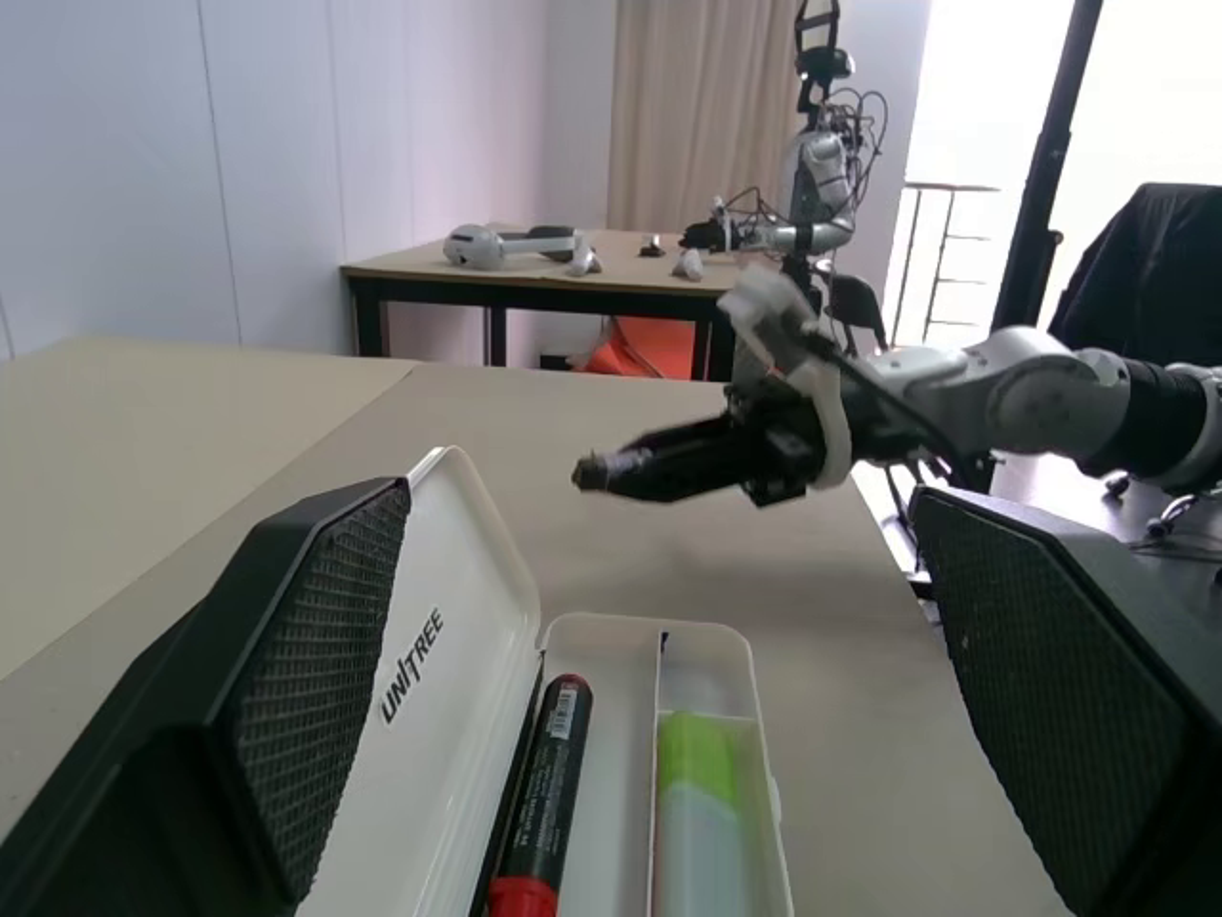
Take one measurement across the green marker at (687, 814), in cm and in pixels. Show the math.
True span: about 2.6 cm
Endpoints: (657, 814), (737, 814)
Span in pixels = 737 - 657 = 80 px
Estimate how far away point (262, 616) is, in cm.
6.4
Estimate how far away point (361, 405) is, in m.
0.668
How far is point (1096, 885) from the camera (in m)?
0.065
